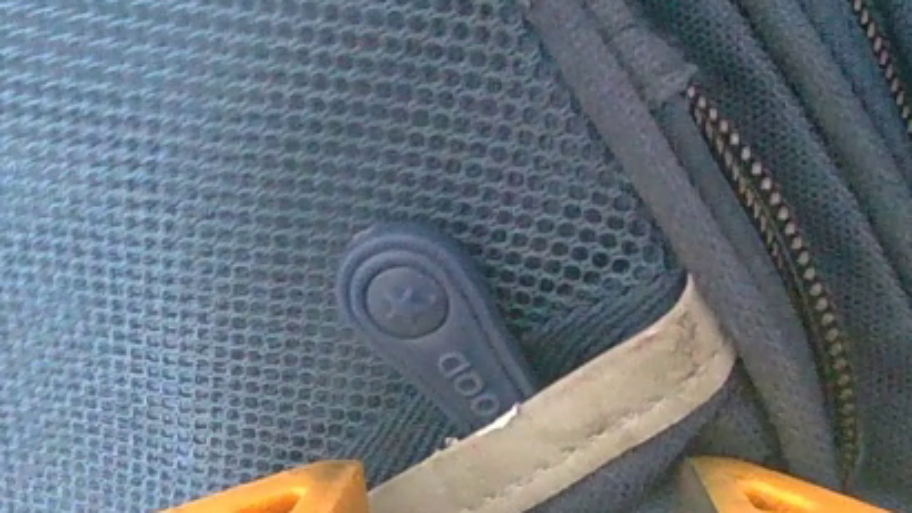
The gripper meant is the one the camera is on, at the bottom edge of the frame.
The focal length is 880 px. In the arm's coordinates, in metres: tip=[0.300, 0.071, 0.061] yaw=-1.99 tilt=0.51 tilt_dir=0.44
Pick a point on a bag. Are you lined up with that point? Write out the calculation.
Bag: pixel (768, 5)
Going straight down, the gripper lands at: (524, 498)
Error right in the picture ≈ 0.022 m
Error up in the picture ≈ 0.052 m
Picture right, in the arm's axes = (cos(yaw), sin(yaw)) = (cos(-1.99), sin(-1.99)) = (-0.407, -0.913)
Picture up, in the arm's axes = (-sin(yaw), cos(yaw)) = (0.913, -0.407)
Move = error right * picture right + error up * picture up = 0.022 * (-0.407, -0.913) + 0.052 * (0.913, -0.407) = (0.039, -0.041) m
Target = tip + move = (0.300, 0.071) + (0.039, -0.041) = (0.339, 0.030) m
Length of the move = sqrt(0.039^2 + (-0.041)^2) = 0.057 m
Lined up (within 0.02 m)? 0.057 >= 0.02, so no
